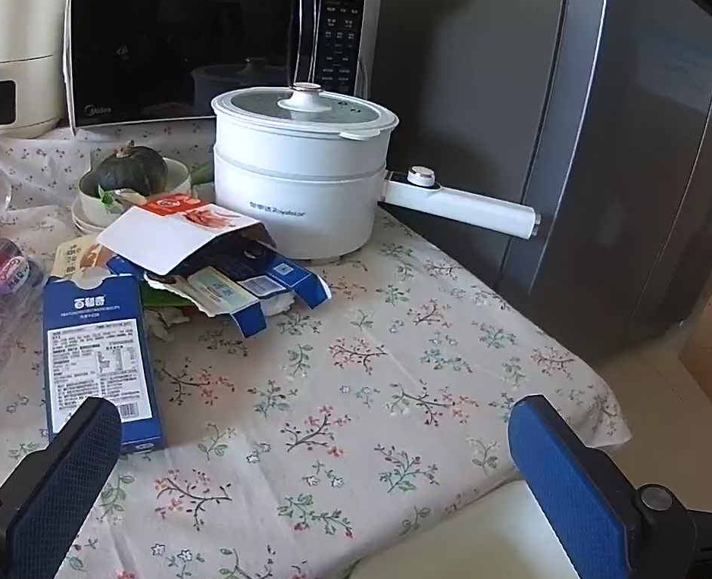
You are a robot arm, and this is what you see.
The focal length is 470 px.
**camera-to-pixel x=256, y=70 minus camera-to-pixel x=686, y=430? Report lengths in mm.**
about -168 mm

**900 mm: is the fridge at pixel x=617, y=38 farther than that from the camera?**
no

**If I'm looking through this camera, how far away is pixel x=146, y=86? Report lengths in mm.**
about 577 mm

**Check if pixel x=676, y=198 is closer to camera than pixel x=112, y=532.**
no

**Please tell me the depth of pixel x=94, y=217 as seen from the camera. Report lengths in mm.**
about 500 mm

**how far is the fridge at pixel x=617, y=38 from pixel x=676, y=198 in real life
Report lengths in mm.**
about 410 mm

